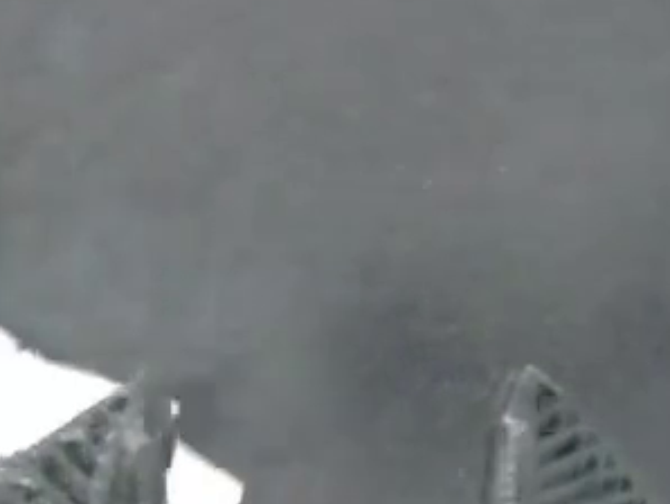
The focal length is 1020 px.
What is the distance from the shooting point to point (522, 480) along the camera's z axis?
107mm

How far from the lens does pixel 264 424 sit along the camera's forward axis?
0.166m

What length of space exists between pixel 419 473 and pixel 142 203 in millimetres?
64

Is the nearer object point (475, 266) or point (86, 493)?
point (86, 493)

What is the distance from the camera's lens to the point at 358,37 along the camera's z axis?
172 millimetres

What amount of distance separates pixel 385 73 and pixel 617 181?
4.3 cm

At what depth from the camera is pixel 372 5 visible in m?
0.172

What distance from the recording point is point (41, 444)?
10.8 cm

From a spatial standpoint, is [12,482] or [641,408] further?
[641,408]

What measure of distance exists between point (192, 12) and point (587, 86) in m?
0.067

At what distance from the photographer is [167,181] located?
0.166m

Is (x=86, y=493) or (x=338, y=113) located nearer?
(x=86, y=493)

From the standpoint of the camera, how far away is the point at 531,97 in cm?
17.6

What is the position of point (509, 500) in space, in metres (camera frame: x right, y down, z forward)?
(0.018, 0.025, 0.105)

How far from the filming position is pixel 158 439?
0.116m

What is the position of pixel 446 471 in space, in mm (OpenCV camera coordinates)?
(18, 36, 170)

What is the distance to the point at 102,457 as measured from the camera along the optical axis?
10.9cm

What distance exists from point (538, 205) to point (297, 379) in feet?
0.163

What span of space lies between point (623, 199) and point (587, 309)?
0.064 feet

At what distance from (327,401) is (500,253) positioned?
3.8 centimetres

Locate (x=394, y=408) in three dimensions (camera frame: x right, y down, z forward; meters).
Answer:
(0.010, 0.026, 0.170)
